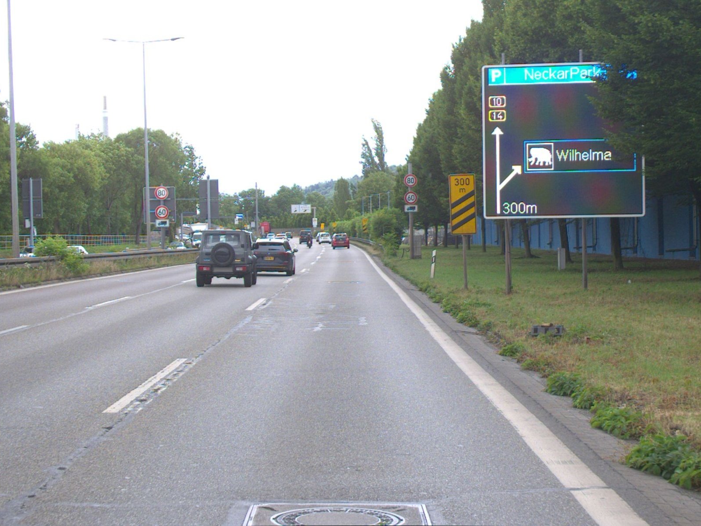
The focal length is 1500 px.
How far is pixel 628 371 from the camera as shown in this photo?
1543 centimetres

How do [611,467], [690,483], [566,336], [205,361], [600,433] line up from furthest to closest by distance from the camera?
[566,336]
[205,361]
[600,433]
[611,467]
[690,483]

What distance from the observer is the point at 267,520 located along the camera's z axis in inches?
320

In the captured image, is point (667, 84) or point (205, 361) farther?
point (667, 84)

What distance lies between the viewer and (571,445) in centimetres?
1100

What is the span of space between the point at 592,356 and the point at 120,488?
942 cm

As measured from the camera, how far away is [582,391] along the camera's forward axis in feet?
47.6

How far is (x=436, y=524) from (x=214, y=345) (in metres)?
12.5

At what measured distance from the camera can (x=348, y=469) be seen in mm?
9737

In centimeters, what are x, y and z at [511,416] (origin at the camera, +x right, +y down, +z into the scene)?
(137, 129, 1273)

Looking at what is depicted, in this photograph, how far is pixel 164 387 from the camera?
15.0 metres

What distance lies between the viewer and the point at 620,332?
2072 cm

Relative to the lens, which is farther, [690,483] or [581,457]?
[581,457]

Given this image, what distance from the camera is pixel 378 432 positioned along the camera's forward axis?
38.0 ft

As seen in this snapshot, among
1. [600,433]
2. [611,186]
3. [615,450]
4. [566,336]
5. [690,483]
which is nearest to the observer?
[690,483]

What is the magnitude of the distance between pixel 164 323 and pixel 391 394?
37.7ft

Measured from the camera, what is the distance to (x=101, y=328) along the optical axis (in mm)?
23823

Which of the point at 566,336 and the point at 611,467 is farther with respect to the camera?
the point at 566,336

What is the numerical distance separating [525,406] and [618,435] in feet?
5.98

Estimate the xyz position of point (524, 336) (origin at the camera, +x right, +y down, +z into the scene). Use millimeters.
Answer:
(2468, 1033, 21291)

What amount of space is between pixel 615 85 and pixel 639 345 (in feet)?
38.1

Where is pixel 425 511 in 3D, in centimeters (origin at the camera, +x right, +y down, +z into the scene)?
(42, 140, 852)

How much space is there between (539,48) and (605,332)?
21354 mm
